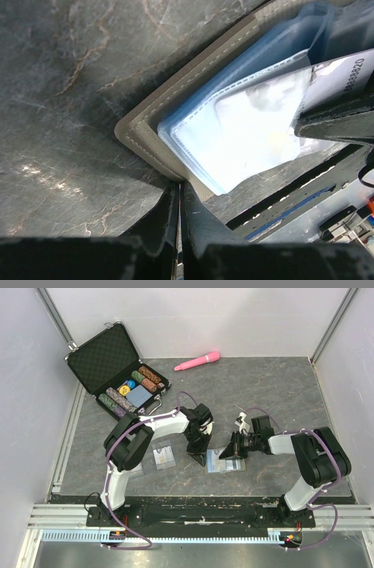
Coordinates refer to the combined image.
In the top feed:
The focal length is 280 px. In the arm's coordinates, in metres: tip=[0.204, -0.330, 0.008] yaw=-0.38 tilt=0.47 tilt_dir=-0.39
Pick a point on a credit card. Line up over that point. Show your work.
Credit card: pixel (335, 75)
Where the gripper would land: (178, 184)
Gap right in the image ≈ 0.051 m
Gap up in the image ≈ 0.068 m
Image right, in the arm's axes = (cos(yaw), sin(yaw)) = (cos(-0.38), sin(-0.38)) = (0.929, -0.371)
Image up, in the arm's axes = (-sin(yaw), cos(yaw)) = (0.371, 0.929)
Move = gap right · image right + gap up · image up = 0.051 · (0.929, -0.371) + 0.068 · (0.371, 0.929) = (0.073, 0.044) m
Goal = tip + move = (0.204, -0.330) + (0.073, 0.044) = (0.277, -0.286) m
Length of the move = √(0.073² + 0.044²) = 0.085 m
Already lined up (within 0.02 m)? 0.085 ≥ 0.02, so no
